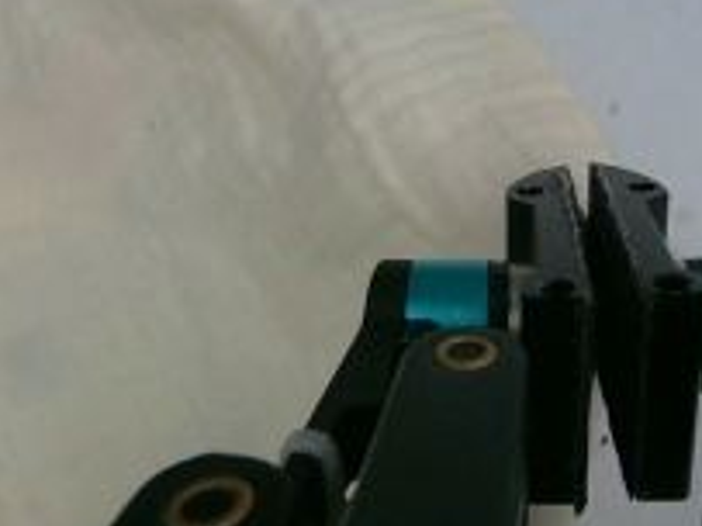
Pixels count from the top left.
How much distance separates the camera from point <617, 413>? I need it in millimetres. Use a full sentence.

The camera is separated from point <617, 413> by 85 mm.

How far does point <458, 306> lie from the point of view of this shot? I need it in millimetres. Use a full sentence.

From the look of it, point <458, 306> is 85 mm from the camera.

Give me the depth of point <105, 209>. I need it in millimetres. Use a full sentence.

The distance from the camera to point <105, 209> is 194 mm.

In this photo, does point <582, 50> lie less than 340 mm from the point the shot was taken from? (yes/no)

Yes.

